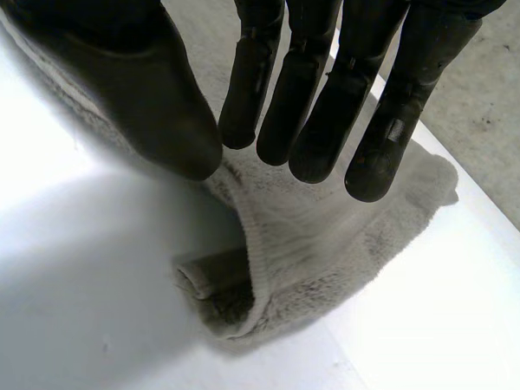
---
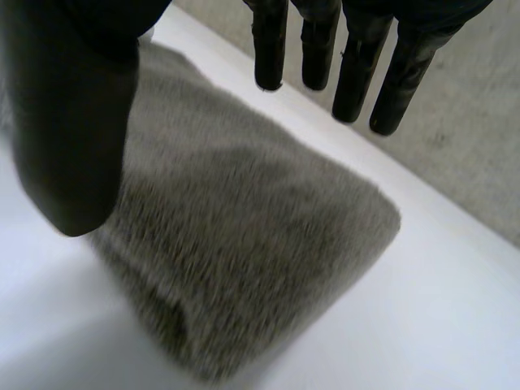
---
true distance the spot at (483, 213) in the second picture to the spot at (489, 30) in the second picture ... 11.5 inches
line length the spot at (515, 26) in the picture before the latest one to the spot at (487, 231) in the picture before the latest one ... 12.9 inches
